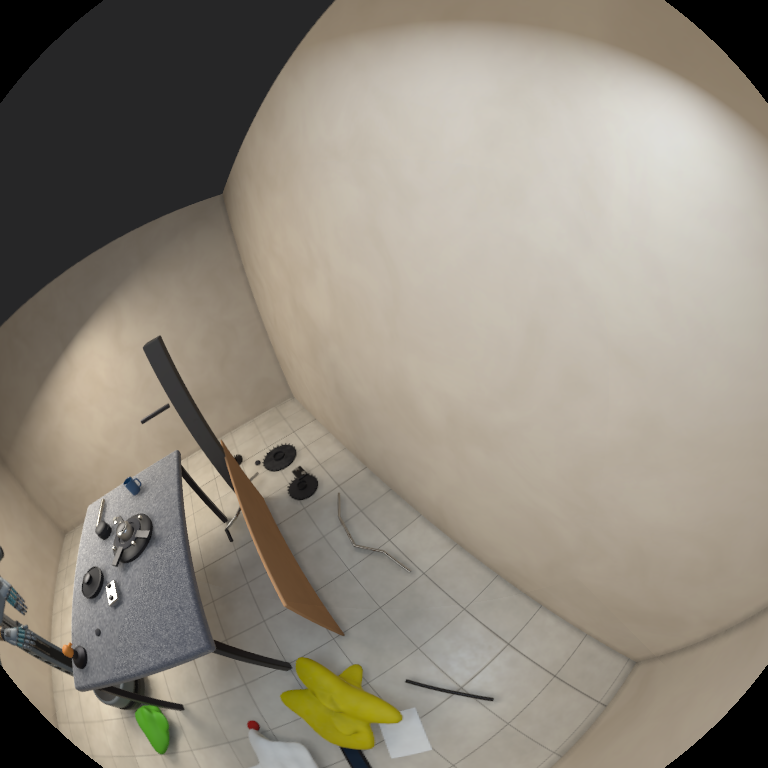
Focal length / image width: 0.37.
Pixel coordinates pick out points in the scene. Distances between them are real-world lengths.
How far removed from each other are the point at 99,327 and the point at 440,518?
3197 millimetres

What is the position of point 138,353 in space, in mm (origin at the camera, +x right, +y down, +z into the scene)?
(-2333, -290, 2011)

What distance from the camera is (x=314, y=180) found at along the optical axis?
0.838m

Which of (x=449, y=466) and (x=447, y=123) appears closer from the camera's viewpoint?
(x=447, y=123)

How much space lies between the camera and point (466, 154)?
41.3cm

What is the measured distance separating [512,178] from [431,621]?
5.395 ft

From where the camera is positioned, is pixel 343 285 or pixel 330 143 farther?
pixel 343 285

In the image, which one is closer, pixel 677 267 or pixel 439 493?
pixel 677 267

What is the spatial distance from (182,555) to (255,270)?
6.843 feet

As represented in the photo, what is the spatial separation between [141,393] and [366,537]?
8.202 feet

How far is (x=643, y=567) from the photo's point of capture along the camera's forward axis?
43.2 cm

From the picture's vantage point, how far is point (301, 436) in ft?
8.305

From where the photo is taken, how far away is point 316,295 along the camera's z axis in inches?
51.23

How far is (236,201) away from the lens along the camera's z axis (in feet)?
5.669

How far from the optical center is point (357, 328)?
1.126 meters

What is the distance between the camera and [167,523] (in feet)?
3.197

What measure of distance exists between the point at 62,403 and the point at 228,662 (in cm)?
276.7

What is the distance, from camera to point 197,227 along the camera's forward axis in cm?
200.2

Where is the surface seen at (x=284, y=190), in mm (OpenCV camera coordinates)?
(-454, -883, 1047)

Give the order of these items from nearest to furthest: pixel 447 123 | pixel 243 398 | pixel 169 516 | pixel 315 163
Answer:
pixel 447 123, pixel 315 163, pixel 169 516, pixel 243 398

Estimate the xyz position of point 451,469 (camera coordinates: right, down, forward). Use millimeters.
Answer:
(261, 331, 1055)

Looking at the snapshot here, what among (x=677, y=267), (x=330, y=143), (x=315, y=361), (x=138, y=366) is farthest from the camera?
(x=138, y=366)

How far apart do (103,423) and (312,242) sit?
2844mm
